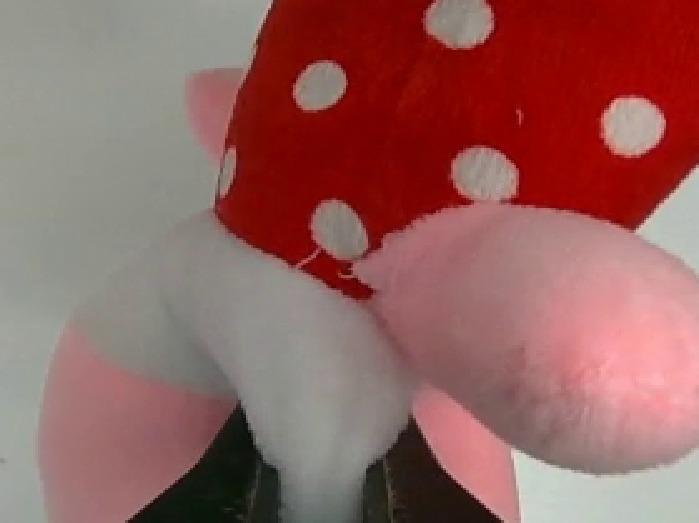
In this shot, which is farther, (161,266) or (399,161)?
(161,266)

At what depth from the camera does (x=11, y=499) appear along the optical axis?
13.97 inches

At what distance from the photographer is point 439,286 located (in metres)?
0.114

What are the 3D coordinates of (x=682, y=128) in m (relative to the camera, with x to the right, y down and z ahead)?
(0.042, -0.017, 0.124)

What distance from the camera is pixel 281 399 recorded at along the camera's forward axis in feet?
0.378

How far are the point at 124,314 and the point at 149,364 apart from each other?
0.036 ft

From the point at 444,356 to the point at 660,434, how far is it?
2.5cm

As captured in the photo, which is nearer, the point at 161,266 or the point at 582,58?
the point at 582,58

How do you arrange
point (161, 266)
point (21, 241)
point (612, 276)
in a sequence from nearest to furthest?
point (612, 276)
point (161, 266)
point (21, 241)

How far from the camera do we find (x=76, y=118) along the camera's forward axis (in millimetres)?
364

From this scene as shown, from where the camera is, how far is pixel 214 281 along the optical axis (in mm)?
136

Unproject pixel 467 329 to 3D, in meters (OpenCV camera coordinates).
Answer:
(0.013, 0.007, 0.108)

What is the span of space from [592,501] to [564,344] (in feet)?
0.979

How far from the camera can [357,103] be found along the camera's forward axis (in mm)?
126

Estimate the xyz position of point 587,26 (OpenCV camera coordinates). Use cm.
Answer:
(2.8, -2.8, 11.8)

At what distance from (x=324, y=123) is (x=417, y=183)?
0.015m

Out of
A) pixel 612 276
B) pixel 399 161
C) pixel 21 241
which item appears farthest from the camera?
pixel 21 241

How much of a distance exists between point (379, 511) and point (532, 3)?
64mm

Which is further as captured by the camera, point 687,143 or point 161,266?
point 161,266

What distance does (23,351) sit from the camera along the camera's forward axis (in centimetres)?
35.8

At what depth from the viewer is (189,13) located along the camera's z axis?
370mm

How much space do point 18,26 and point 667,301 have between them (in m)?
0.319

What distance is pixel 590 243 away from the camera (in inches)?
4.23
